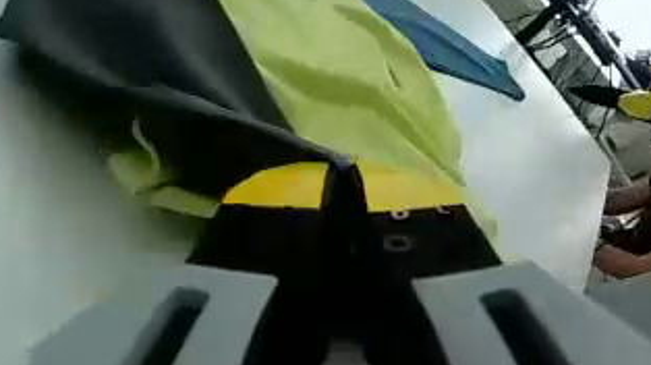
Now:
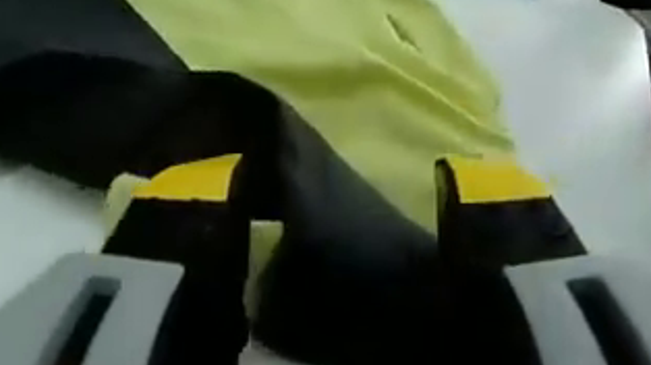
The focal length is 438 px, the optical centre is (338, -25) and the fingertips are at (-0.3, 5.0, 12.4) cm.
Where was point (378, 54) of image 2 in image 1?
[371, 82]
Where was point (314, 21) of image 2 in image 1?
[326, 45]
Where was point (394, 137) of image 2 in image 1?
[371, 145]
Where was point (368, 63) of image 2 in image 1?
[361, 84]
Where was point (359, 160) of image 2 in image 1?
[338, 151]
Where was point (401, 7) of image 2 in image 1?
[400, 62]
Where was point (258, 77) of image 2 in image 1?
[274, 70]
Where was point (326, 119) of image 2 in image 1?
[320, 116]
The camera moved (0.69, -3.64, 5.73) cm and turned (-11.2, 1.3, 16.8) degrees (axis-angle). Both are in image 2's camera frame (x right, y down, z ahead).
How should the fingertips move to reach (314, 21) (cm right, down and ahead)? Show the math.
In image 1: (326, 45)
Lens distortion: small
With the camera's turn undone = (326, 45) rotated by (11.2, -1.3, -16.8) degrees = (324, -38)
Shift in y = -38 - 21 = -59 px
Pixels from centre = -38 - (-25) = -13 px
Depth = (focal length * move down - pixels from centre * move ahead) / shift = (438 * (-3.64) - (-13) * 5.73) / (-59) = (-1594.32 - (-74.49)) / (-59) = -1519.83 / (-59) = 25.8 cm
Right of the camera = (x - centre x) * depth / focal length = (314 - 338) * 25.8 / 438 = -1.4 cm
Down from the camera = (y - centre y) * depth / focal length = (21 - (-25)) * 25.8 / 438 = 2.7 cm
Offset = (right, down, depth) - fingertips = (-1.4, 2.7, 25.8) - (-0.3, 5.0, 12.4) = (-1.1, -2.3, 13.4) cm
Between the fingers? no
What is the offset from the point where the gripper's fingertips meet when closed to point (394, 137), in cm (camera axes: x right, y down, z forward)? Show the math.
In image 1: (371, 145)
Lens distortion: small
With the camera's turn undone = (371, 145) rotated by (11.2, -1.3, -16.8) degrees = (393, 39)
Shift in y = 39 - 137 = -98 px
Pixels from centre = 39 - (-25) = 64 px
Depth = (focal length * move down - pixels from centre * move ahead) / shift = (438 * (-3.64) - 64 * 5.73) / (-98) = (-1594.32 - 366.72) / (-98) = -1961.04 / (-98) = 20.0 cm
Right of the camera ~ 2.7 cm
Down from the camera ~ 7.8 cm
Offset = (right, down, depth) - fingertips = (2.7, 7.8, 20.0) - (-0.3, 5.0, 12.4) = (3.0, 2.8, 7.6) cm
Between the fingers? no
